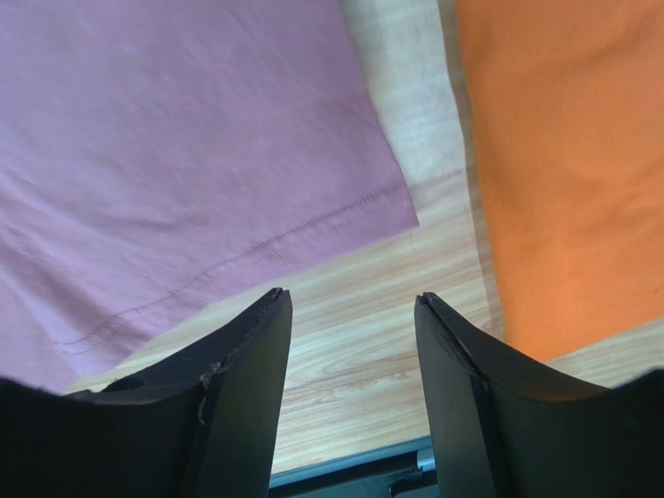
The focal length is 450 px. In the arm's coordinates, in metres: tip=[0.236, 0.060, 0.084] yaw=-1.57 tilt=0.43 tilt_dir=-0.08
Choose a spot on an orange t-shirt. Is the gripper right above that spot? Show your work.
Orange t-shirt: at (636, 92)
Spot straight below the gripper: (346, 220)
Gap right in the picture ≈ 0.101 m
Gap up in the picture ≈ 0.061 m
Picture right, in the arm's axes = (cos(yaw), sin(yaw)) = (cos(-1.57), sin(-1.57)) = (0.001, -1.000)
Picture up, in the arm's axes = (-sin(yaw), cos(yaw)) = (1.000, 0.001)
Move = gap right × picture right + gap up × picture up = 0.101 × (0.001, -1.000) + 0.061 × (1.000, 0.001) = (0.061, -0.101) m
Target = tip + move = (0.236, 0.060) + (0.061, -0.101) = (0.297, -0.041) m
Distance to move = √(0.061² + (-0.101)²) = 0.118 m
Lined up (within 0.02 m)? 0.118 ≥ 0.02, so no
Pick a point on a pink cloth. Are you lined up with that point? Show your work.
Pink cloth: at (156, 164)
Spot straight below the gripper: (346, 220)
Gap right in the picture ≈ -0.082 m
Gap up in the picture ≈ 0.030 m
Picture right, in the arm's axes = (cos(yaw), sin(yaw)) = (cos(-1.57), sin(-1.57)) = (0.001, -1.000)
Picture up, in the arm's axes = (-sin(yaw), cos(yaw)) = (1.000, 0.001)
Move = gap right × picture right + gap up × picture up = -0.082 × (0.001, -1.000) + 0.030 × (1.000, 0.001) = (0.030, 0.082) m
Target = tip + move = (0.236, 0.060) + (0.030, 0.082) = (0.266, 0.142) m
Distance to move = √(0.030² + 0.082²) = 0.087 m
Lined up (within 0.02 m)? 0.087 ≥ 0.02, so no
